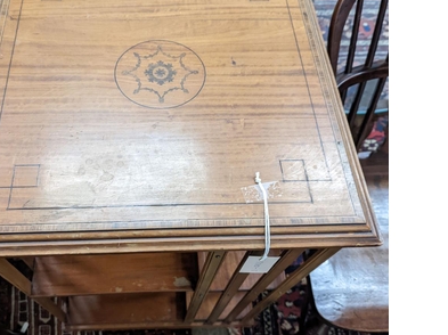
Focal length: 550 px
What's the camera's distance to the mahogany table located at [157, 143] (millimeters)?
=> 700 millimeters
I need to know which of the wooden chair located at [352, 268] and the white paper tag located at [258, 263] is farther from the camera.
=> the wooden chair
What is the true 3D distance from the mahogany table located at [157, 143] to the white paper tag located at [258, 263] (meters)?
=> 0.20 meters
